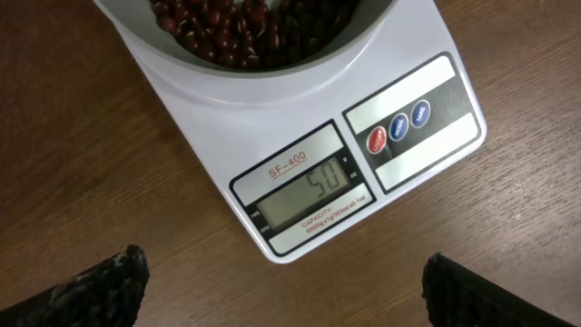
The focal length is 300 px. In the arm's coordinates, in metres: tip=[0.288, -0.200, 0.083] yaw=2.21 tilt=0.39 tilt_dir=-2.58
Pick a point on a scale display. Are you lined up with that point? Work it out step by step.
Scale display: at (321, 183)
Where the gripper would land: (285, 214)
Offset right in the image ≈ 0.020 m
Offset up in the image ≈ 0.019 m
Image right, in the arm's axes = (cos(yaw), sin(yaw)) = (cos(2.21), sin(2.21)) = (-0.597, 0.803)
Image up, in the arm's axes = (-sin(yaw), cos(yaw)) = (-0.803, -0.597)
Move = offset right × image right + offset up × image up = 0.020 × (-0.597, 0.803) + 0.019 × (-0.803, -0.597) = (-0.027, 0.005) m
New position = tip + move = (0.288, -0.200) + (-0.027, 0.005) = (0.261, -0.195) m
Distance to move = √((-0.027)² + 0.005²) = 0.027 m
Lined up (within 0.02 m)? 0.027 ≥ 0.02, so no
